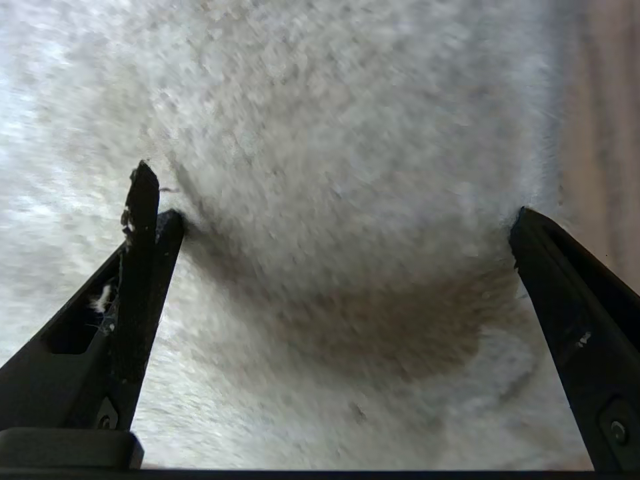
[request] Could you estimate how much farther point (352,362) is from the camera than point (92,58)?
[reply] 0.9 in
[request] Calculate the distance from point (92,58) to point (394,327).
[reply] 4.8 in
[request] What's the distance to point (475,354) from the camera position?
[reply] 5.6 in
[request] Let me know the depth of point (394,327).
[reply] 5.5 in
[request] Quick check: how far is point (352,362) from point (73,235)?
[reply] 4.0 in
